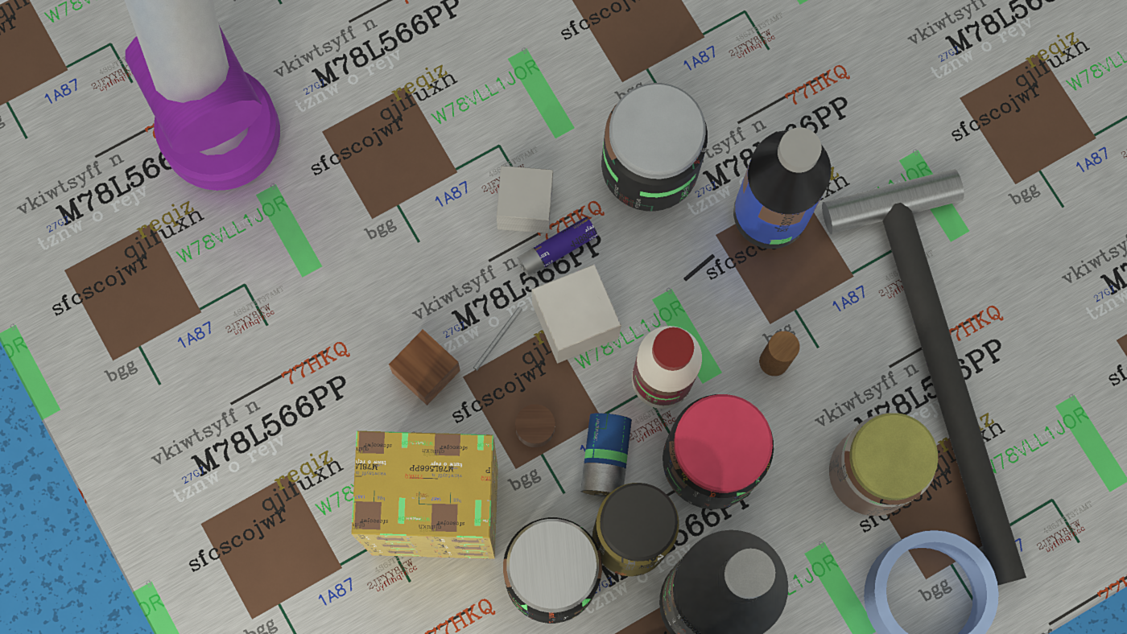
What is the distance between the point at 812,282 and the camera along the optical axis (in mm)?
1531

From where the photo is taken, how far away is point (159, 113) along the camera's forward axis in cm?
140.0

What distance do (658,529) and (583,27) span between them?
0.449m

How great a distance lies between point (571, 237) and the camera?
151.7 cm

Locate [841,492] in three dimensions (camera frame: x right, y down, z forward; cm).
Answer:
(21.4, 13.5, 146.6)

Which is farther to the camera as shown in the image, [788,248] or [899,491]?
[788,248]

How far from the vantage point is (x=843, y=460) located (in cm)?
142.4

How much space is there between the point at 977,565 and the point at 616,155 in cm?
41.3

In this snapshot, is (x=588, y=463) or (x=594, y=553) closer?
(x=594, y=553)

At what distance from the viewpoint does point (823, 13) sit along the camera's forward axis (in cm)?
157.9

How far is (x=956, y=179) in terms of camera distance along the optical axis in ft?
4.996

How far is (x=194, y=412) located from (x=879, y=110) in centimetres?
60.5

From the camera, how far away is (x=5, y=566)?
2.400 metres

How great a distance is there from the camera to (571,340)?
146.4 centimetres

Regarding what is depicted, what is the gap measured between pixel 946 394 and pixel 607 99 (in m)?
0.363

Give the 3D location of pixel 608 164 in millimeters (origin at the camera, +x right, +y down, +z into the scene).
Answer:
(35, -119, 1488)

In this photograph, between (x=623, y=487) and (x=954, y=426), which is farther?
(x=954, y=426)
